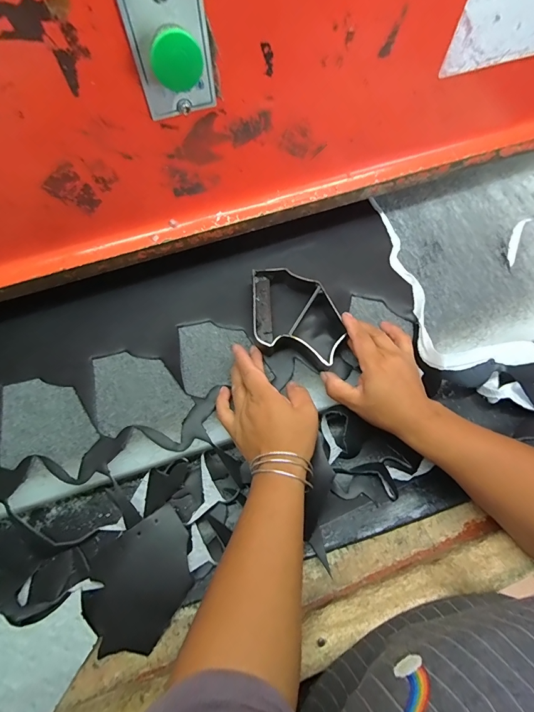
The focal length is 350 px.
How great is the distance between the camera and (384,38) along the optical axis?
1.072ft

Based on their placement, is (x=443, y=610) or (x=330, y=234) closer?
(x=443, y=610)

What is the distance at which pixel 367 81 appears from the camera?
1.171 feet

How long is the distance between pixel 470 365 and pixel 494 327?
0.08 m

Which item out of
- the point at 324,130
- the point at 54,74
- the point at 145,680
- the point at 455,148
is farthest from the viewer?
the point at 455,148

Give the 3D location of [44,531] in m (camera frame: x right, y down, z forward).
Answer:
(-0.244, 0.192, 0.387)

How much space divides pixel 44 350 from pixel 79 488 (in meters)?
0.18

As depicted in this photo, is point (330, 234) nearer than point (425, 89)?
No

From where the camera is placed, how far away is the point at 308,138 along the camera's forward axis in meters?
0.39

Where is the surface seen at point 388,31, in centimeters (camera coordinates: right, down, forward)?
(11.1, -29.6, 32.2)

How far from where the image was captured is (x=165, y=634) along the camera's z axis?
0.35 metres

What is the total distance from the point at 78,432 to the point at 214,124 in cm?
36.2

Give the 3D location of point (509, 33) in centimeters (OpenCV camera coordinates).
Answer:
(25.2, -33.5, 36.7)

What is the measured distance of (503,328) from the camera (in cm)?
45.6

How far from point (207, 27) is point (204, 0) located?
0.054 ft

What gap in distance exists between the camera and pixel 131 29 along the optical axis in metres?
0.26

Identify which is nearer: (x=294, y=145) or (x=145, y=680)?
(x=145, y=680)

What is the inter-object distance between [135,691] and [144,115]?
0.52m

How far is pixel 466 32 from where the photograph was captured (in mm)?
349

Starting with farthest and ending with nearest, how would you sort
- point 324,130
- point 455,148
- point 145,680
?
point 455,148 → point 324,130 → point 145,680

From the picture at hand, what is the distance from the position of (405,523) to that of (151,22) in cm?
49.8

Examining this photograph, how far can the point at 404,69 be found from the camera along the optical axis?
36.2 cm

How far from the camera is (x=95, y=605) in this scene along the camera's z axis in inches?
13.88
